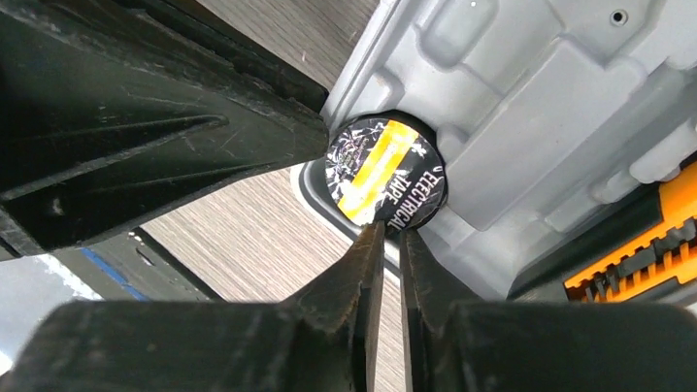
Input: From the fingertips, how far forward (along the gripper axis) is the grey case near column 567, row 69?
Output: 7 millimeters
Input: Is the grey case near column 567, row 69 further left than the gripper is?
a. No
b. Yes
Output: a
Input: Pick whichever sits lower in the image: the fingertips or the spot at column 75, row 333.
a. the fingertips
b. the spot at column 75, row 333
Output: b
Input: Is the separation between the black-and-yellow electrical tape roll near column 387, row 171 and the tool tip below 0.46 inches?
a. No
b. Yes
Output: a
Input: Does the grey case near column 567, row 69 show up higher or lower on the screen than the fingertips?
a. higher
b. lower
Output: a
